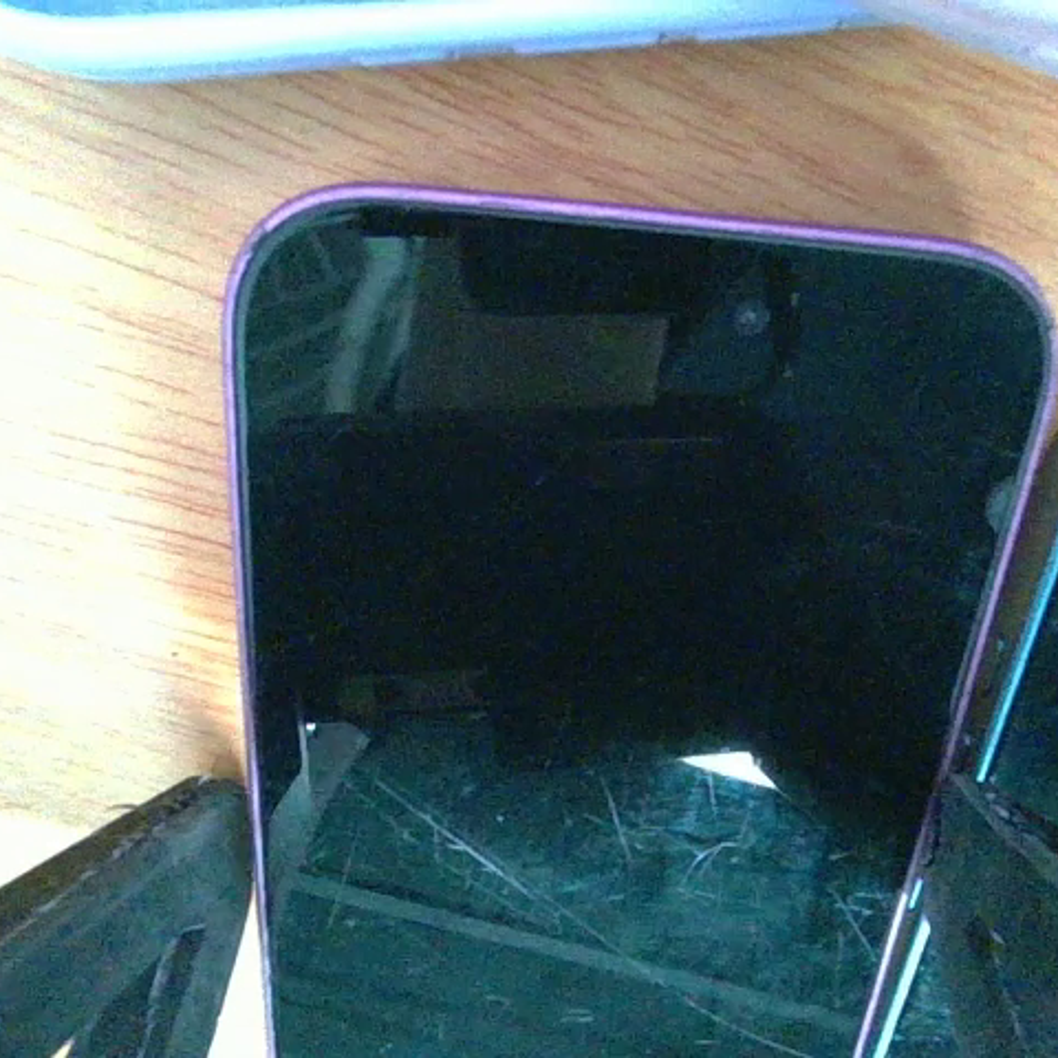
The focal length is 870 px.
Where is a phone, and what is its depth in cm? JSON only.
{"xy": [624, 501], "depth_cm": 8.0}
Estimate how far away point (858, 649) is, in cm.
8.6
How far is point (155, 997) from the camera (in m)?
0.081
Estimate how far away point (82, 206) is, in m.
0.074
